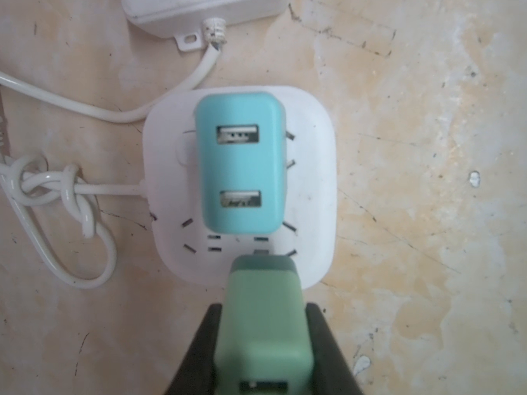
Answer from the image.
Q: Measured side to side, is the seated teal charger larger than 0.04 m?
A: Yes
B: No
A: B
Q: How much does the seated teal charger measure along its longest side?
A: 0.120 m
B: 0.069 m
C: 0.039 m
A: C
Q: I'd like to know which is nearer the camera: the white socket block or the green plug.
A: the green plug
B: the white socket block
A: A
